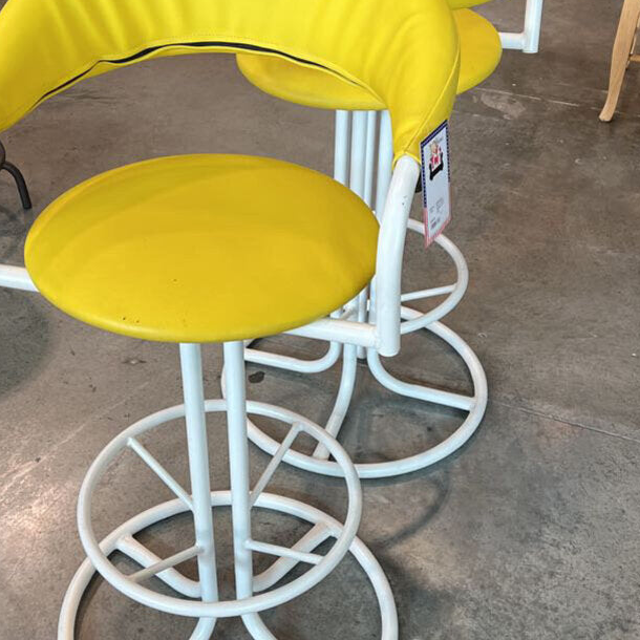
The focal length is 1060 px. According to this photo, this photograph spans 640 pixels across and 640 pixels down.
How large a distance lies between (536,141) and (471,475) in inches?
56.0

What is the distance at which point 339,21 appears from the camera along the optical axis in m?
1.44

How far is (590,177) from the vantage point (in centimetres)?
299

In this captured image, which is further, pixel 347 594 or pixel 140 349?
pixel 140 349

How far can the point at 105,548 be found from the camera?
1.85 meters

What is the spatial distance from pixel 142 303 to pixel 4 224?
5.54ft

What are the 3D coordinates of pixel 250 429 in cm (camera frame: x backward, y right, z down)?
(-209, -14, 22)

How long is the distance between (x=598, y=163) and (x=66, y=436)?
5.71 feet

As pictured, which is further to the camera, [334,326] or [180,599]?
[180,599]

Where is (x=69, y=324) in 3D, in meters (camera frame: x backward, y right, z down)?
(-2.43, -0.58, 0.01)

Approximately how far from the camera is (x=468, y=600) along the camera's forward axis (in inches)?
72.2

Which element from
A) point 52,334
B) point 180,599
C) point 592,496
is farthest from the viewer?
point 52,334

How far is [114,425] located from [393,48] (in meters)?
1.10

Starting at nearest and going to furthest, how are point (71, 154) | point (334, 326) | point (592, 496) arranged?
point (334, 326) → point (592, 496) → point (71, 154)

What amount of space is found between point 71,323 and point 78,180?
65 cm

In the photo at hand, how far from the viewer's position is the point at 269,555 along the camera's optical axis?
1.92 m

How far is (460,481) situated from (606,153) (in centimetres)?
142

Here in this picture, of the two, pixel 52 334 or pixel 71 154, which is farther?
pixel 71 154

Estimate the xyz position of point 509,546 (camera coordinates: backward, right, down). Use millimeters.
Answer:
(-1928, 336, 402)

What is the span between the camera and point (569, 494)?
2.03m

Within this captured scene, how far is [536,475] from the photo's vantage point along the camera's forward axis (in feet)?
6.79

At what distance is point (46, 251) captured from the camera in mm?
1327

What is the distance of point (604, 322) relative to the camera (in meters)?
2.46
